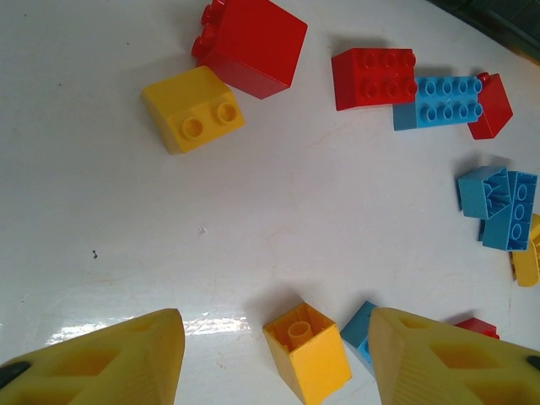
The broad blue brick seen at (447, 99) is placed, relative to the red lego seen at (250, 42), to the right in this shot.
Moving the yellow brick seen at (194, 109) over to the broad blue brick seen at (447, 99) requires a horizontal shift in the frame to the right.
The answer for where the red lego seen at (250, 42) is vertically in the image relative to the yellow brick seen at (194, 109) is up.
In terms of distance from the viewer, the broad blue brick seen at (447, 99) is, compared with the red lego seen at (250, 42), farther.
